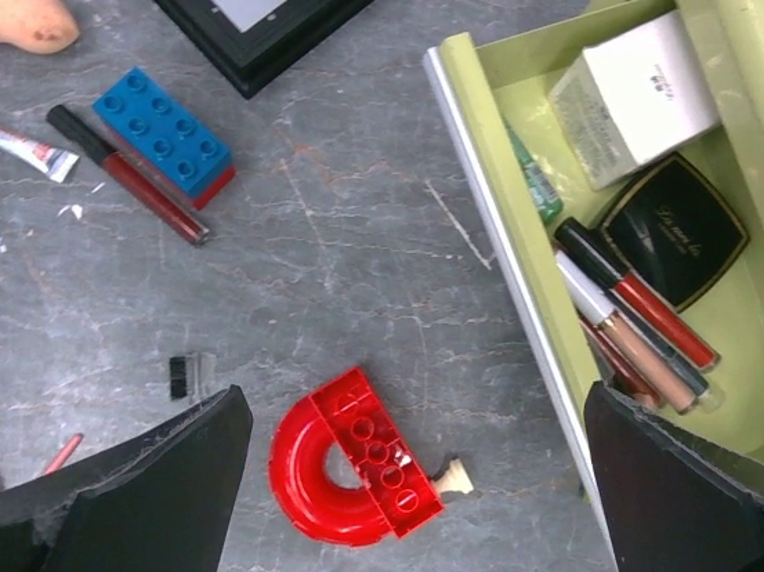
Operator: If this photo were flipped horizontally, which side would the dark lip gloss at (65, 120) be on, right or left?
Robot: Right.
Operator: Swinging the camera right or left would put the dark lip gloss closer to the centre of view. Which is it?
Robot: Left.
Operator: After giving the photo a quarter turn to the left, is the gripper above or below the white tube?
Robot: Above.
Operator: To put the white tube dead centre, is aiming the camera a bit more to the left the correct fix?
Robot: Yes.
